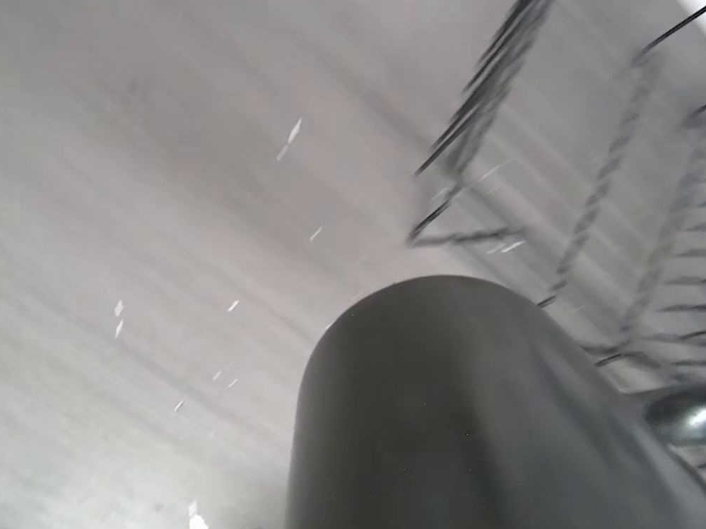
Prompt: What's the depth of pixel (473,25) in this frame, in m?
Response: About 0.396 m

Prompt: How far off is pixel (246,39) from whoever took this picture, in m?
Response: About 0.303 m

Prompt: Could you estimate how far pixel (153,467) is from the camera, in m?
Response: About 0.246 m

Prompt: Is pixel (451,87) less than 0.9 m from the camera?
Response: Yes

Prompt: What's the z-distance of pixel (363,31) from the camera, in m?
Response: About 0.346 m

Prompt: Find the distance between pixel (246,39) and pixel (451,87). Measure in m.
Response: About 0.158 m

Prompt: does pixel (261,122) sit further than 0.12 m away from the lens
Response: Yes

